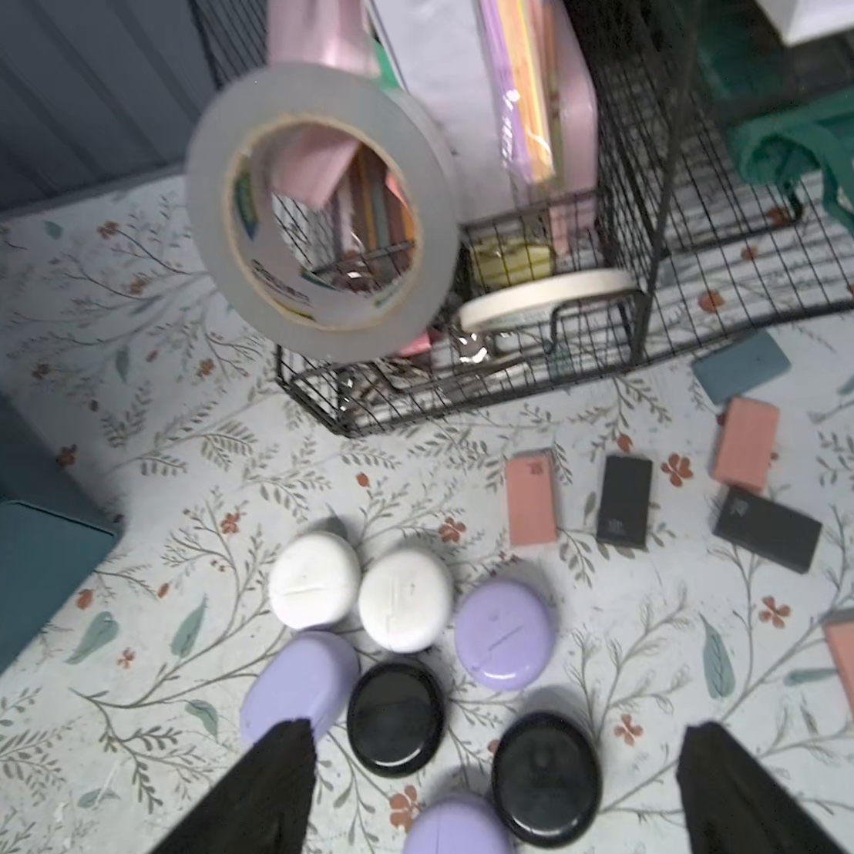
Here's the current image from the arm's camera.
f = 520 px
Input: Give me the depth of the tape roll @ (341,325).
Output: 237mm
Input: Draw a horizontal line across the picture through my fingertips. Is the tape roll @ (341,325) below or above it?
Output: above
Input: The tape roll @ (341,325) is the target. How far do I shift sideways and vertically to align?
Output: 75mm to the left, then 31mm up
